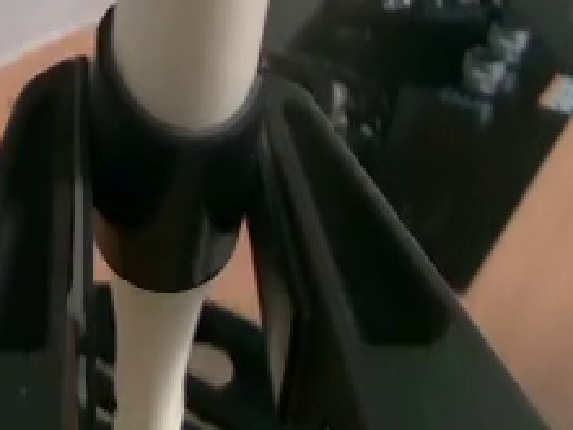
est. distance the surface at <45, 34> to the surface at <372, 94>: 33cm
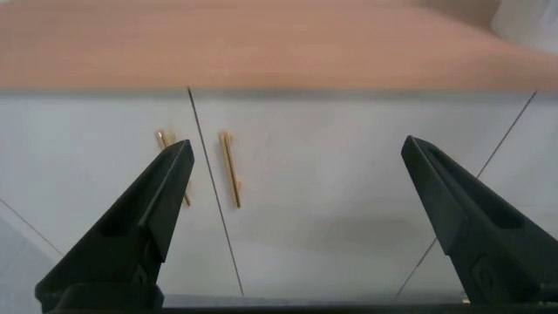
est. distance the surface at <328, 181> to the surface at <77, 92>: 32cm
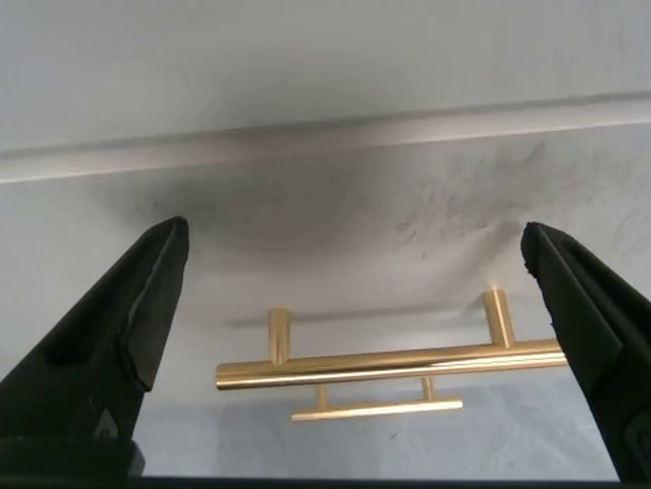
est. distance the surface at <247, 139> to the surface at <243, 250>: 5cm
